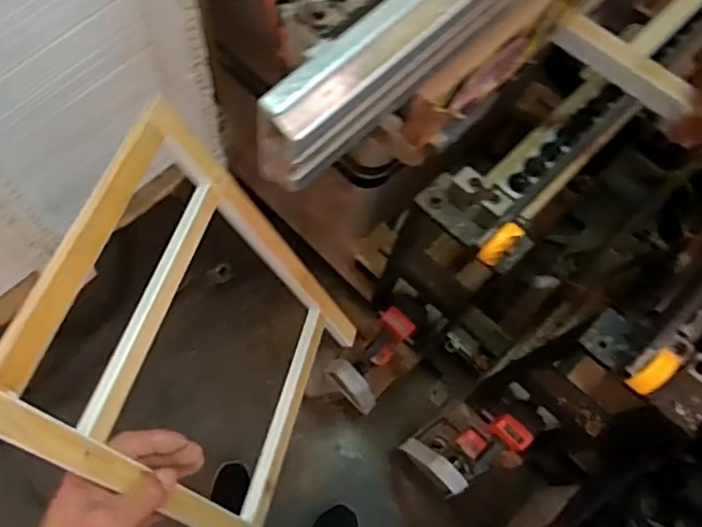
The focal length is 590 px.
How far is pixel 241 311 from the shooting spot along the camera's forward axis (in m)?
1.63

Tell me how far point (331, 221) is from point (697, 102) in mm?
864

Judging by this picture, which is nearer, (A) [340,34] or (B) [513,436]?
(A) [340,34]

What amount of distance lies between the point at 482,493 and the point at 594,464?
316 millimetres

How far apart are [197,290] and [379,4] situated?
1.31m

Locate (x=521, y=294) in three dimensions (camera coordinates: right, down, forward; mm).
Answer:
(435, 78, 1639)

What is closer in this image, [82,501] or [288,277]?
[82,501]

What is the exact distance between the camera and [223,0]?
3.214 feet

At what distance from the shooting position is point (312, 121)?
1.138 feet

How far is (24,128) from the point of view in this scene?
2.033 feet

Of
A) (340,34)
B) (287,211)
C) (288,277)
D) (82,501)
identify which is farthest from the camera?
(287,211)

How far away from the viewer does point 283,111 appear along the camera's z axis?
0.33m

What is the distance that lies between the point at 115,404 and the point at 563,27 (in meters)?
0.58

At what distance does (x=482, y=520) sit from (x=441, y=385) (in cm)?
31.4

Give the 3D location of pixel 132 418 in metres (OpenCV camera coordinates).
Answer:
(-0.564, 0.397, 1.474)

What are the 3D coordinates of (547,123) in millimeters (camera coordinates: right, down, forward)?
(259, -190, 836)

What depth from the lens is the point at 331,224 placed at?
1.41 meters

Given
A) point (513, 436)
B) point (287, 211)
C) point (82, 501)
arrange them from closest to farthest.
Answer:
1. point (82, 501)
2. point (513, 436)
3. point (287, 211)

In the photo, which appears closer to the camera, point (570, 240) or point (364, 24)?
point (364, 24)

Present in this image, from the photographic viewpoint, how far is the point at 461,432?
112.8 cm

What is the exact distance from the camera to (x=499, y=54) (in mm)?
555

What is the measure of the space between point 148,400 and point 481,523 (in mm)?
850

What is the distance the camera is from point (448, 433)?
118.5cm
